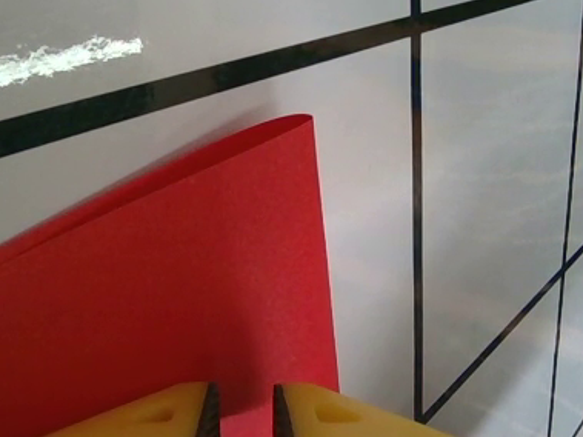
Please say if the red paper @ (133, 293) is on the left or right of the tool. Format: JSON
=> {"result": "left"}
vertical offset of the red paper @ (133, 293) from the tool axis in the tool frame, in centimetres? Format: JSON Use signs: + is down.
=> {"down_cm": -2.5}
